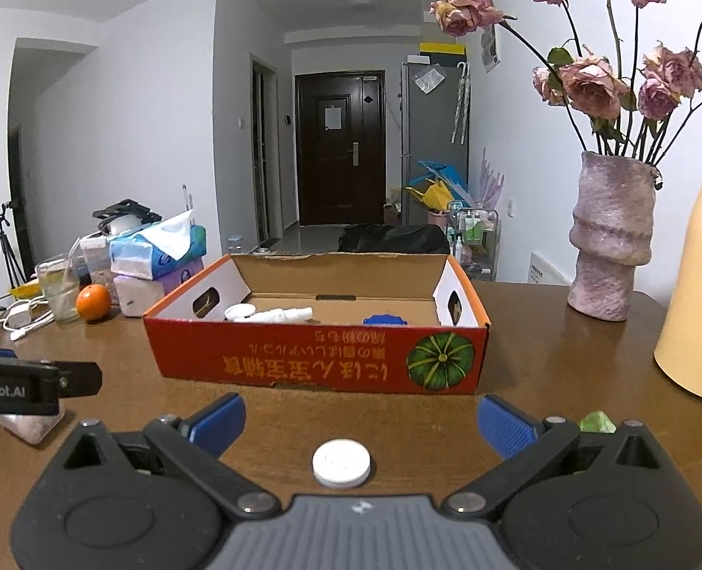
| depth at the spot at pixel 251,105 | 10.3 feet |
| the spot at pixel 585,345 depth value | 1.2 feet |
| camera range gap the spot at pixel 211,78 over the spot at pixel 478,321 | 6.6 feet |
| the spot at pixel 326,190 distance from viewpoint | 15.4 feet |
| which farther the spot at pixel 426,211 or the spot at pixel 358,56 | The spot at pixel 358,56 |
